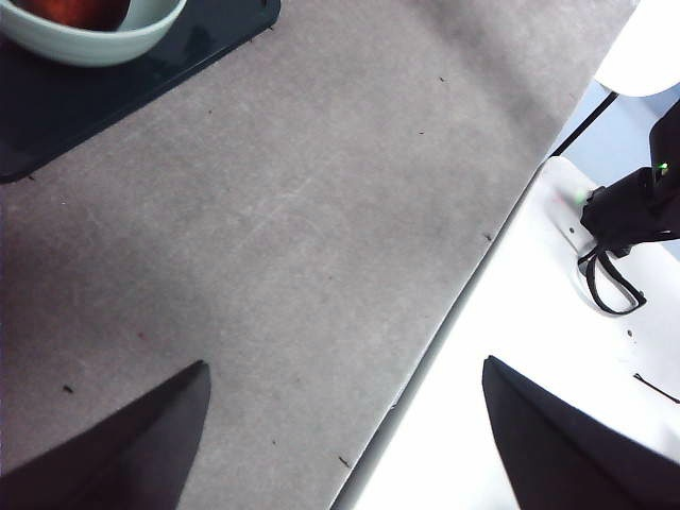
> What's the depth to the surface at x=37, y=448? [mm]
~234 millimetres
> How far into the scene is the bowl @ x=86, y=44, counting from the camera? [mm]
~252 millimetres
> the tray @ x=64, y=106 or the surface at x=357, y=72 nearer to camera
the tray @ x=64, y=106
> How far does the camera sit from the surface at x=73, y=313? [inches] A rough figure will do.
~10 inches
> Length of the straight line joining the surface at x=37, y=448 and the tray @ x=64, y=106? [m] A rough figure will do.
~0.19 metres
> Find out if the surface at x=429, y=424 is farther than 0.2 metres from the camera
yes
